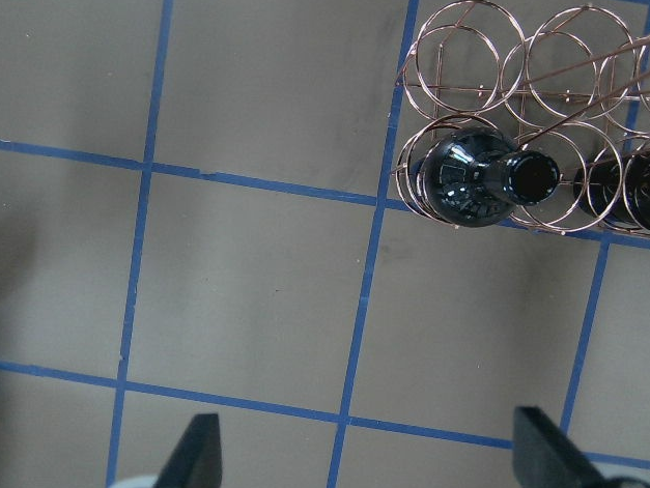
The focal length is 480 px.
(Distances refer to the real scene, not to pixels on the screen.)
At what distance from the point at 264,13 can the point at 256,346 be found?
0.343 meters

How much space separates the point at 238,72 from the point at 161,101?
0.085m

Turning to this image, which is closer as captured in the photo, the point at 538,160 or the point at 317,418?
the point at 538,160

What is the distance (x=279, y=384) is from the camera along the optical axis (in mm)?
521

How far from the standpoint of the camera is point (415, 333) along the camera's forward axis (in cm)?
51.0

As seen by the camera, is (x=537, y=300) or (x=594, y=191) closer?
(x=594, y=191)

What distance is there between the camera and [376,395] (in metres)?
0.519

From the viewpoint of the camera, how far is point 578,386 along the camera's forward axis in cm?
51.2

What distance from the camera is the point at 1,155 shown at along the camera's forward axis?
19.72 inches

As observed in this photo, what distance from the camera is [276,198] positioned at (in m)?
0.498

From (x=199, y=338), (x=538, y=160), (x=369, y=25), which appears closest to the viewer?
(x=538, y=160)

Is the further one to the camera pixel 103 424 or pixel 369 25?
pixel 103 424

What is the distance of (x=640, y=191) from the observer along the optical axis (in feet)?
1.194

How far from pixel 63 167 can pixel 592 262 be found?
1.837 feet

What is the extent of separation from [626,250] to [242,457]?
18.42 inches

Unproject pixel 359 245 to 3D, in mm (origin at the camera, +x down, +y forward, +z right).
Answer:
(1, 501, 36)

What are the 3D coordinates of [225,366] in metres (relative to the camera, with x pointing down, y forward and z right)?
(0.132, 0.520, -0.108)

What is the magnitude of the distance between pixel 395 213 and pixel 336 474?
0.966ft

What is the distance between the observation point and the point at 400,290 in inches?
19.89

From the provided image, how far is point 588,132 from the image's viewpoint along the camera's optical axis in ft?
1.576

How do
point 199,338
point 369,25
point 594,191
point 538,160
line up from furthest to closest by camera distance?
point 199,338, point 369,25, point 594,191, point 538,160

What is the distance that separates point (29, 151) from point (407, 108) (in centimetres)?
39.4

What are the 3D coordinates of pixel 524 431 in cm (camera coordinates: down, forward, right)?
(5.4, 13.6, 5.7)
